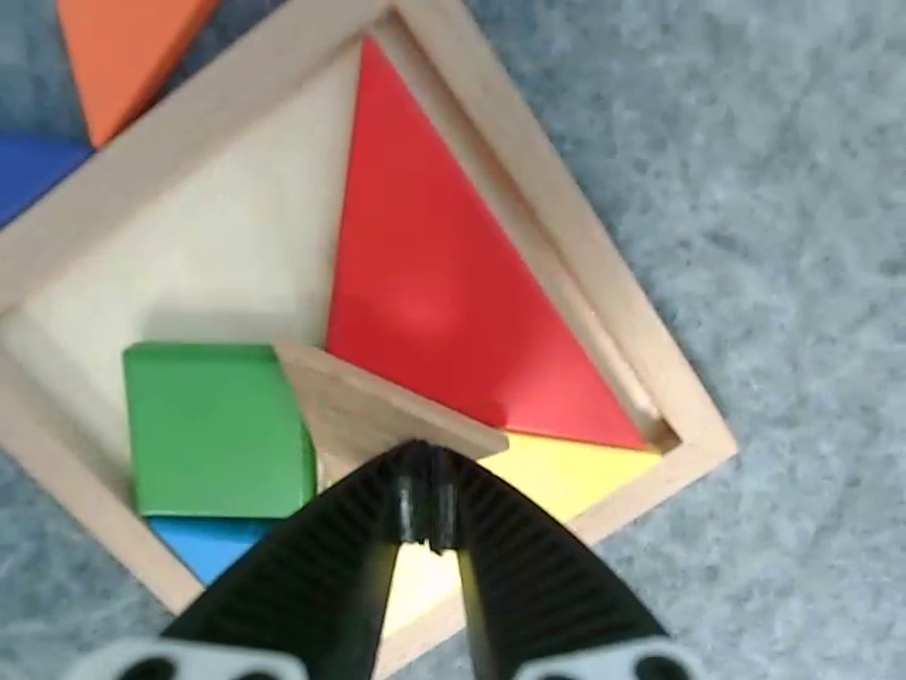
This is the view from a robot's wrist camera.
Question: I'm curious how wide the green square is. Reply in plain English.
Answer: 3.3 centimetres

Question: From where this photo was taken, how far away is the plain wooden triangle at (367, 403)? Reply in plain English.
Answer: Close to 12.4 centimetres.

Question: If I'm looking through this camera, how far away is the square wooden tray? Reply in plain English.
Answer: Estimated at 12.5 centimetres.

